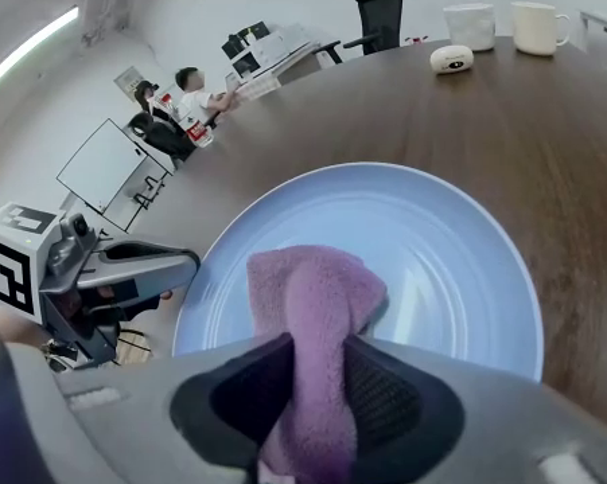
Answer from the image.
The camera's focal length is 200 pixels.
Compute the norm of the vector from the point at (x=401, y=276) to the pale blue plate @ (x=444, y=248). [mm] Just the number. 34
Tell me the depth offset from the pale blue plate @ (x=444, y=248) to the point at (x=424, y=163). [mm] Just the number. 52
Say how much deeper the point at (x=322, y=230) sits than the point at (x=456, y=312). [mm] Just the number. 84
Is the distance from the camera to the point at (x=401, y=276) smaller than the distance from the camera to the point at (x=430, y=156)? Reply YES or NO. YES
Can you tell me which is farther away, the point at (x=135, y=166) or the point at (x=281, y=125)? point at (x=135, y=166)
